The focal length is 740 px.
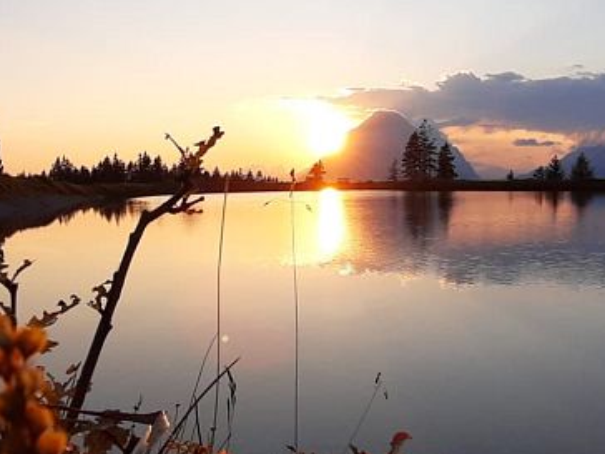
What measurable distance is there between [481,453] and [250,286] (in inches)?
477

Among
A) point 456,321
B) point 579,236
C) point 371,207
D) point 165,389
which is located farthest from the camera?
point 371,207

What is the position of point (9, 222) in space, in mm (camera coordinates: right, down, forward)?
(-19152, -322, 47645)

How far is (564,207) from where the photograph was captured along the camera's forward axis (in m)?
61.5

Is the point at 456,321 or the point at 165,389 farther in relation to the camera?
the point at 456,321

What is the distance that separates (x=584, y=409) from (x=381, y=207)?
5748cm

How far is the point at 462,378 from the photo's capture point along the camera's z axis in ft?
34.3

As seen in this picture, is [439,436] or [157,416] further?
[439,436]

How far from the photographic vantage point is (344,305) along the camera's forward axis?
16265mm

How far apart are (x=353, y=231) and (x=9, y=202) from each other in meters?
35.5

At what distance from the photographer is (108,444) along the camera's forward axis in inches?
46.0

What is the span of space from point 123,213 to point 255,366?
55.5 m

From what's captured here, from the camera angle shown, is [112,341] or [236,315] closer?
[112,341]

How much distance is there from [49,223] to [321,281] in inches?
1239

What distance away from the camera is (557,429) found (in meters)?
8.34

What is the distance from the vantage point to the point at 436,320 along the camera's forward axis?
14.6m

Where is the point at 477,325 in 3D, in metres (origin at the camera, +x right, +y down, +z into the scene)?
(3.34, 1.88, 14.15)

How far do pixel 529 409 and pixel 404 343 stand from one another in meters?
3.66

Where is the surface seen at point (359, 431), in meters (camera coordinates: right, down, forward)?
(0.64, 2.29, 8.24)

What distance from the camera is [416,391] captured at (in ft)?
31.9

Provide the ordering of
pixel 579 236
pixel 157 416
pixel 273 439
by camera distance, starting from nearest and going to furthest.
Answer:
1. pixel 157 416
2. pixel 273 439
3. pixel 579 236

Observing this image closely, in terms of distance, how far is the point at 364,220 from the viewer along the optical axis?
46947 millimetres

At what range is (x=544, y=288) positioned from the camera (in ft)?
60.7
